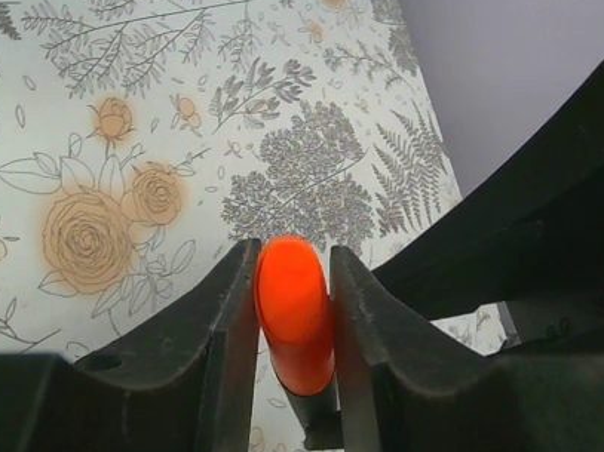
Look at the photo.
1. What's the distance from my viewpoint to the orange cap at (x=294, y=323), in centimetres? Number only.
12.3
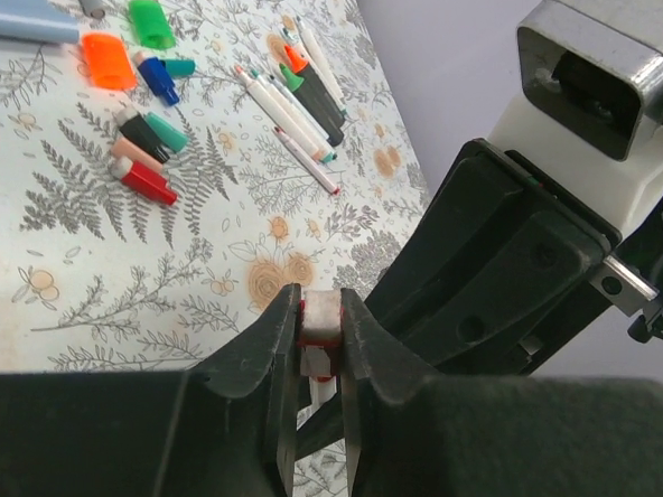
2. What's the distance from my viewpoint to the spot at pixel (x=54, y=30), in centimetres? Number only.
24.1
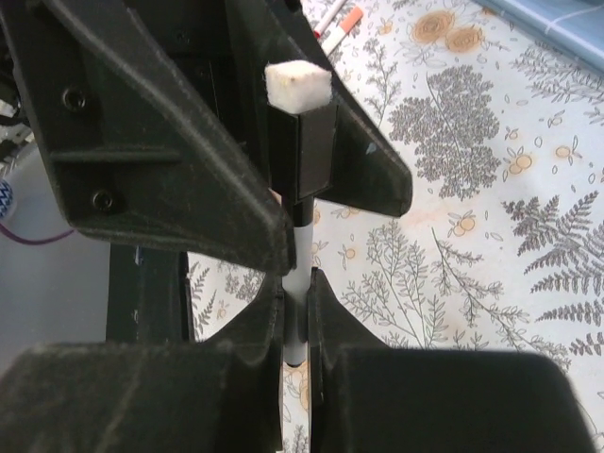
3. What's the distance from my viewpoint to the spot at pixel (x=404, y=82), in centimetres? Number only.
35.1
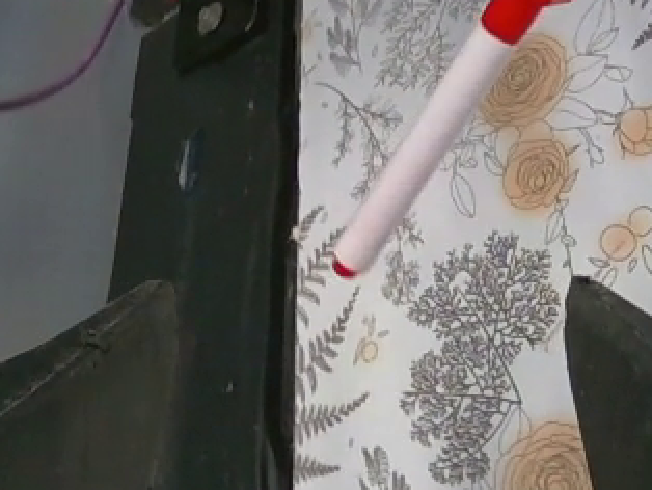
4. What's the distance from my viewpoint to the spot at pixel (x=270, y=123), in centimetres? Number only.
39.9
